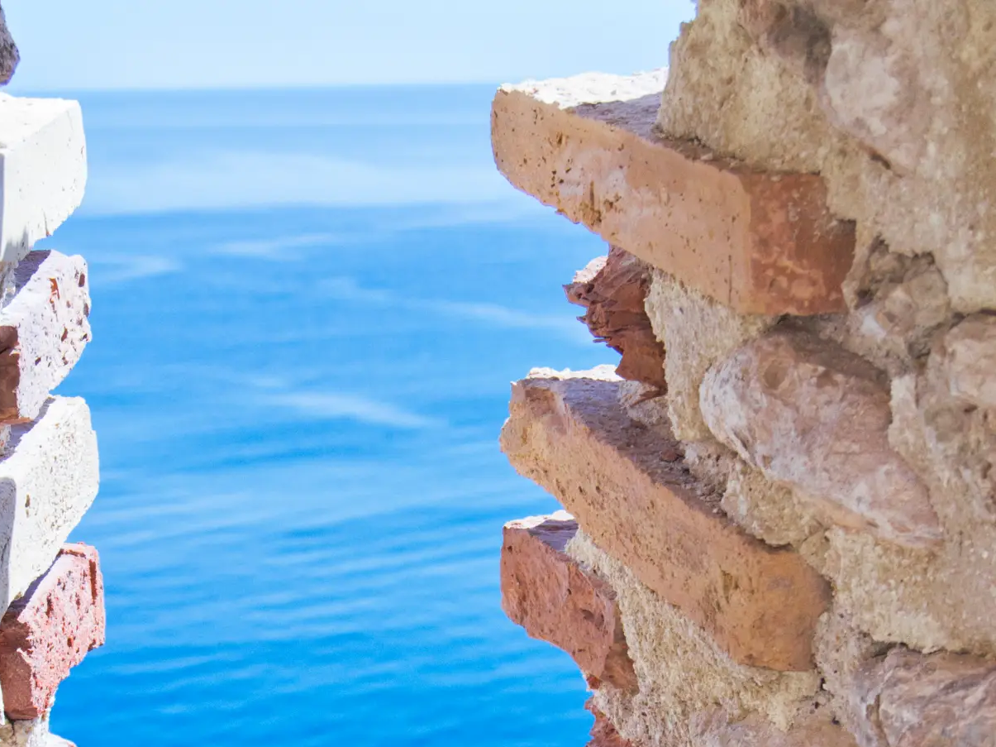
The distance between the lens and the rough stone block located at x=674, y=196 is 1.152 metres.
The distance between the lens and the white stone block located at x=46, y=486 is 1.443 metres.
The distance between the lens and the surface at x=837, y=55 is 1.041 metres.
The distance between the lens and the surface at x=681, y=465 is 1.232 metres.
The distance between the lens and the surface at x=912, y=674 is 1.064 metres.
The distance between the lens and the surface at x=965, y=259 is 1.009 metres.
